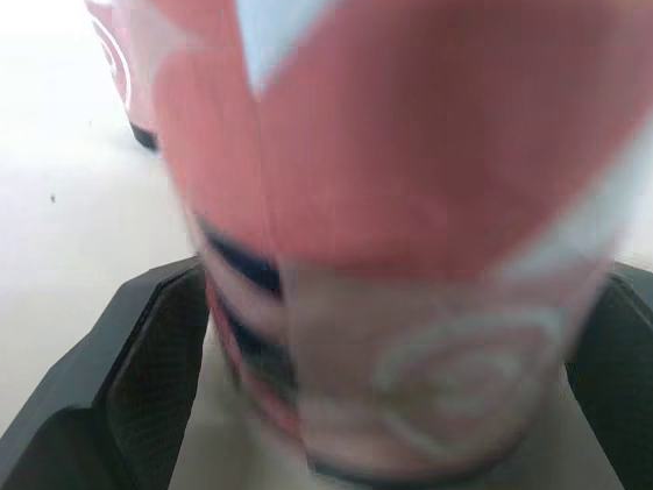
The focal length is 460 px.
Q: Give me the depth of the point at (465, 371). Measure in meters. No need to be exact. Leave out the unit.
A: 0.06
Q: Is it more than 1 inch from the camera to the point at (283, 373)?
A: yes
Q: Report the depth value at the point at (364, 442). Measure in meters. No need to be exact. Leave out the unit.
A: 0.07
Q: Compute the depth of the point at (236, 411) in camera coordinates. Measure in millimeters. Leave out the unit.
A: 83
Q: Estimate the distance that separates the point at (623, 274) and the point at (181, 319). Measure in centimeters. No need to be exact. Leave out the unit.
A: 7
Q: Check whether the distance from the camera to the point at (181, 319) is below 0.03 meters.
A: no
